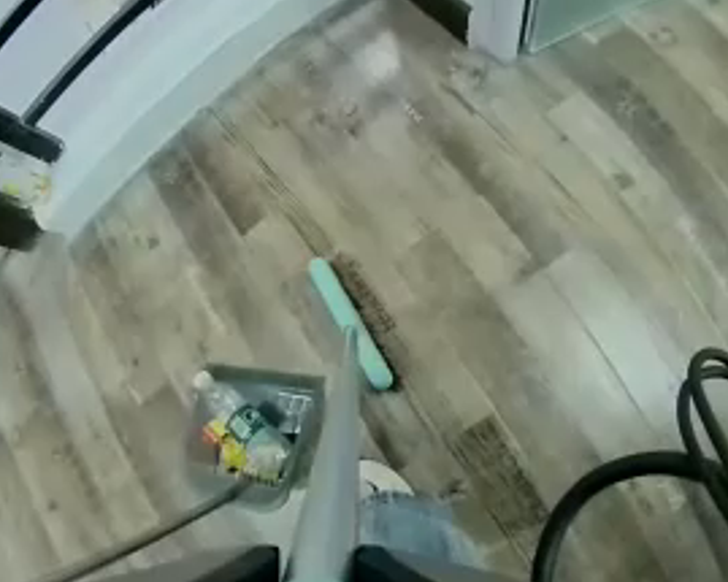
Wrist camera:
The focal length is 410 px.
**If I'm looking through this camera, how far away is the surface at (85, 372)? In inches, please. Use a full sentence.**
The distance between the lens and the surface at (85, 372) is 31.9 inches.

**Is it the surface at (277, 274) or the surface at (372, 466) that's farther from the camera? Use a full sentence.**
Given the surface at (277, 274) and the surface at (372, 466), the farther one from the lens is the surface at (277, 274).

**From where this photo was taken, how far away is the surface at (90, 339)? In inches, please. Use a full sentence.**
The camera sees the surface at (90, 339) at a depth of 32.4 inches.

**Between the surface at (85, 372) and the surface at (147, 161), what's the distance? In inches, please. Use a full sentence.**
From the surface at (85, 372) to the surface at (147, 161) it is 20.3 inches.

